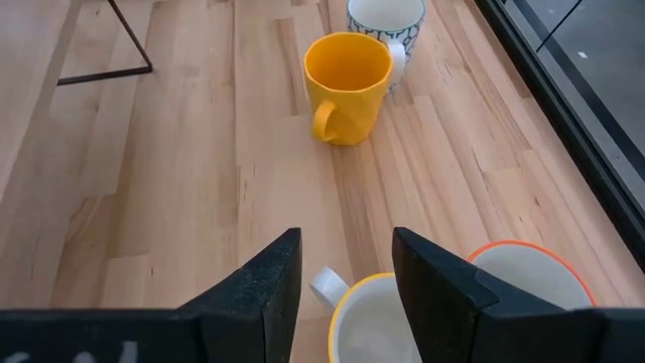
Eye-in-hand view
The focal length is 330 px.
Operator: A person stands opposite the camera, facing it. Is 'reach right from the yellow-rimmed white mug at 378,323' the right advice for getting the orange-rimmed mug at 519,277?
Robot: No
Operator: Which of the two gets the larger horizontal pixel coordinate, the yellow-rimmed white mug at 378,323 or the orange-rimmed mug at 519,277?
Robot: The orange-rimmed mug
